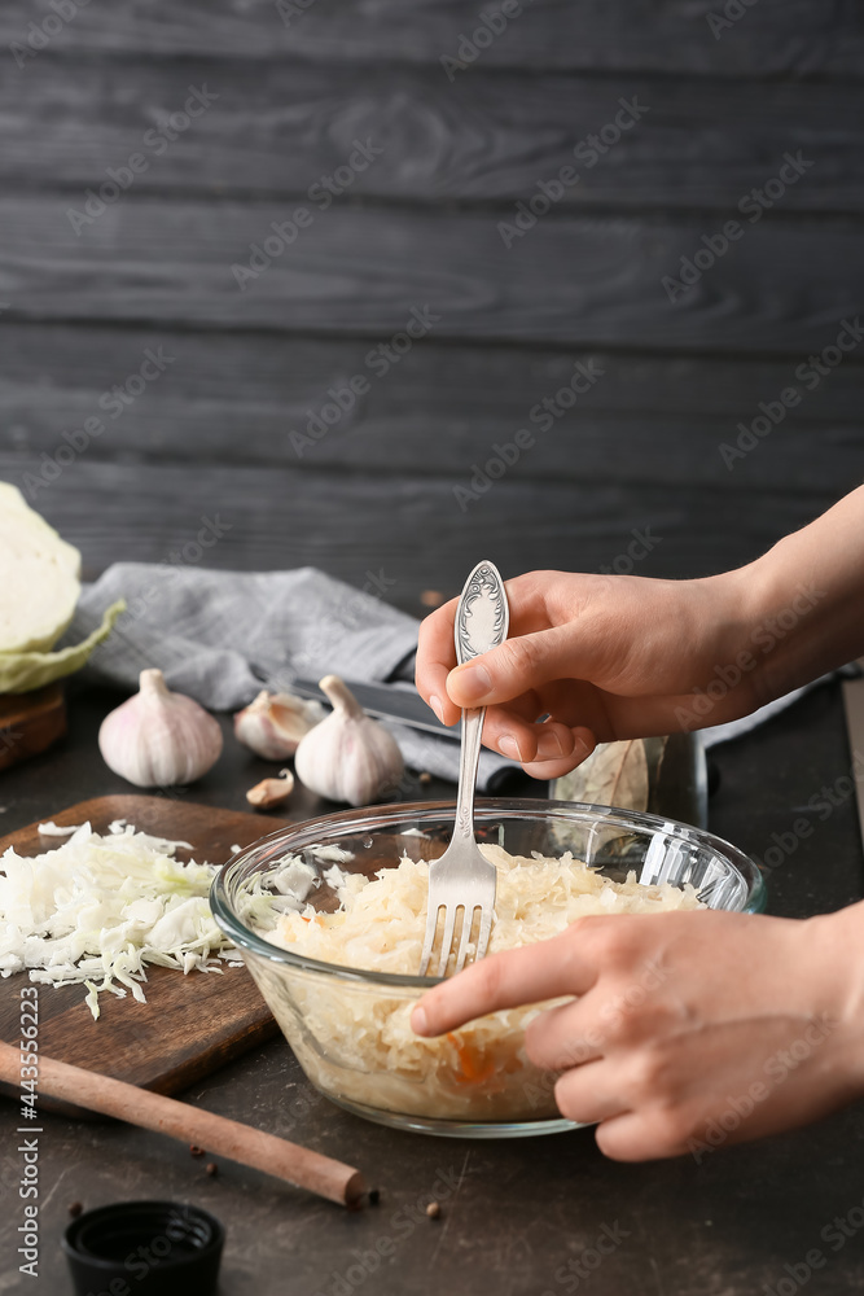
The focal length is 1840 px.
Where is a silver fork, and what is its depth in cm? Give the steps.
Pixel: (463, 849)
Edges: (459, 970), (486, 561)
Size in pixels = √((486 − 459)² + (970 − 561)²) = 410 px
Real size ≈ 18.4 cm
Depth = focal length × real size / size in pixels = 1840 × 18.4 / 410 = 82.6 cm
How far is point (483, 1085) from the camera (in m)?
0.74
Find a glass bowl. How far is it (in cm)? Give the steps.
Pixel: (378, 1005)
Edges: (277, 1020), (728, 845)
Size in pixels = √((728 − 277)² + (1020 − 845)²) = 484 px
Real size ≈ 20.0 cm
Depth = focal length × real size / size in pixels = 1840 × 20.0 / 484 = 76.0 cm
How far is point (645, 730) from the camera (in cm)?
101.6
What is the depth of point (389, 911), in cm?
81.5
